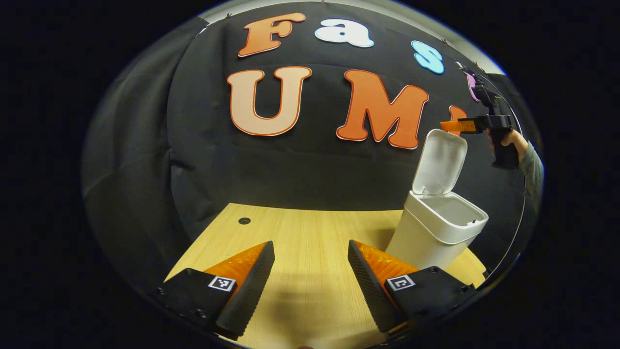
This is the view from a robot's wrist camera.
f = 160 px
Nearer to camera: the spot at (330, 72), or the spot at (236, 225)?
spot at (330, 72)
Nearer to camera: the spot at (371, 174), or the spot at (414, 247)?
spot at (414, 247)
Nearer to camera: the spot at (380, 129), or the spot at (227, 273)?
spot at (227, 273)
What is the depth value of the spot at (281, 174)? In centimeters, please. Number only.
65.1
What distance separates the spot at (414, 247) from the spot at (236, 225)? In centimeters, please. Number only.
66.5
